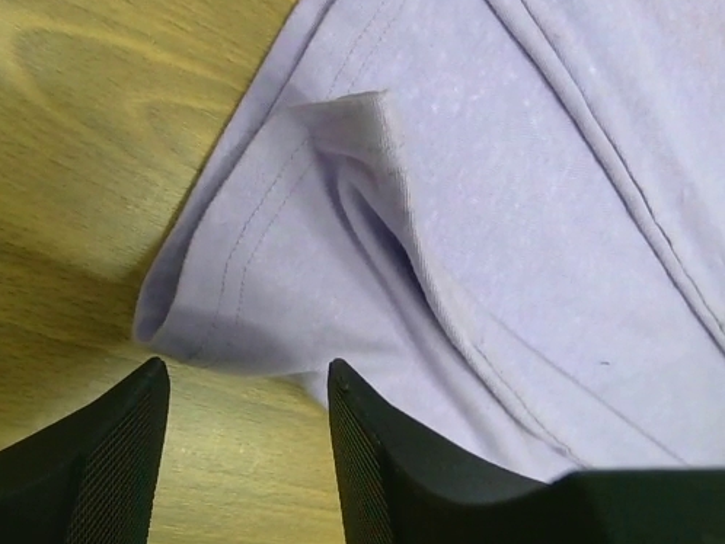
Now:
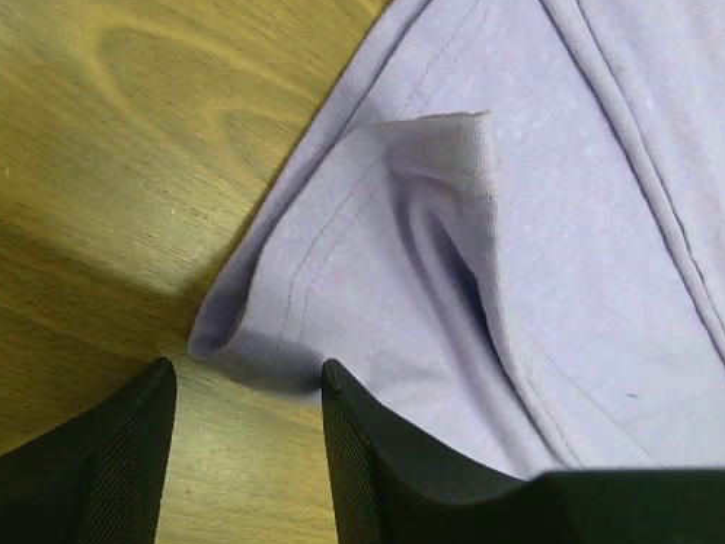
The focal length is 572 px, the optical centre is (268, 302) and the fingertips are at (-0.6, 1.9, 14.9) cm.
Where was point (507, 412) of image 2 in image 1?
[462, 382]
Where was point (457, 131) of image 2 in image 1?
[360, 110]
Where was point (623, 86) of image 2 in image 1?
[562, 54]
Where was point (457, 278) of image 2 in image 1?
[394, 253]
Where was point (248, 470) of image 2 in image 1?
[203, 448]
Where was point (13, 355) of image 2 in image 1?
out of view
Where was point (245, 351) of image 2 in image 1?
[181, 331]
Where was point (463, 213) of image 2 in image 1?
[378, 189]
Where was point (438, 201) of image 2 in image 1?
[358, 179]
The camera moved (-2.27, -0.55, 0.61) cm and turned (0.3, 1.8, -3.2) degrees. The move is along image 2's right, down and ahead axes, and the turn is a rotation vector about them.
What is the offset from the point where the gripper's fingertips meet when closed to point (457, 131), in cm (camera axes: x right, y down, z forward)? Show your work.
In image 1: (360, 110)
Lens distortion: small
Corrected for the turn = (360, 110) rotated by (-0.3, -1.8, 3.2) degrees = (352, 119)
Parallax in x = 352 - 457 = -105 px
Pixels from centre = 352 - 268 = 84 px
Depth = (focal length × move right - pixels from centre × move ahead) / parallax = (572 × (-2.27) - 84 × 0.61) / (-105) = (-1298.44 - 51.24) / (-105) = -1349.68 / (-105) = 12.9 cm
Right of the camera = (x - centre x) × depth / focal length = (457 - 268) × 12.9 / 572 = 4.3 cm
Down from the camera = (y - centre y) × depth / focal length = (131 - 302) × 12.9 / 572 = -3.9 cm
Offset = (right, down, depth) - fingertips = (4.3, -3.9, 12.9) - (-0.6, 1.9, 14.9) = (4.9, -5.8, -2.0) cm
Would the fingertips close on that exact spot? no
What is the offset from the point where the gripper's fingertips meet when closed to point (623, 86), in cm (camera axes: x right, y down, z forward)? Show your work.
In image 1: (562, 54)
Lens distortion: small
Corrected for the turn = (562, 54) rotated by (-0.3, -1.8, 3.2) degrees = (552, 77)
Parallax in x = 552 - 623 = -71 px
Pixels from centre = 552 - 268 = 284 px
Depth = (focal length × move right - pixels from centre × move ahead) / parallax = (572 × (-2.27) - 284 × 0.61) / (-71) = (-1298.44 - 173.24) / (-71) = -1471.68 / (-71) = 20.7 cm
Right of the camera ≈ 13.0 cm
Down from the camera ≈ -7.9 cm
Offset = (right, down, depth) - fingertips = (13.0, -7.9, 20.7) - (-0.6, 1.9, 14.9) = (13.6, -9.8, 5.8) cm
Would the fingertips close on that exact spot? no
